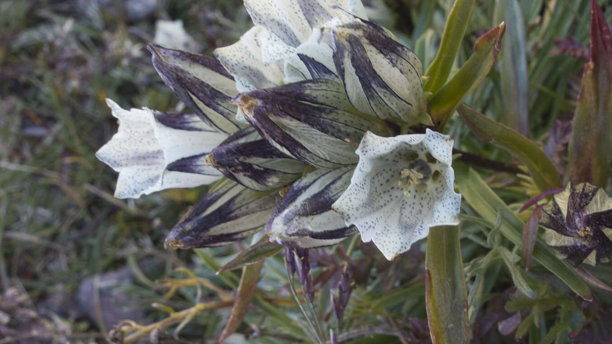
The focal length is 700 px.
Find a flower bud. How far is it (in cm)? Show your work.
Position in the image: (309, 121)
Edges: (235, 99), (389, 132)
Apparent size = sqrt((389 - 235)^2 + (132 - 99)^2) = 157 px
True size ≈ 3.5 cm
Distance from the camera = focal length * true size / apparent size = 700 * 3.5 / 157 = 15.6 cm
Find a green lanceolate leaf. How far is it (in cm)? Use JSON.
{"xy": [449, 311], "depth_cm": 16.1}
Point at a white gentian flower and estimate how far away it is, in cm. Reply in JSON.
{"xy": [293, 23], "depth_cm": 17.0}
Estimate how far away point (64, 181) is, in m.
0.409
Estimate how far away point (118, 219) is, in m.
0.392
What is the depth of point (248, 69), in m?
0.168
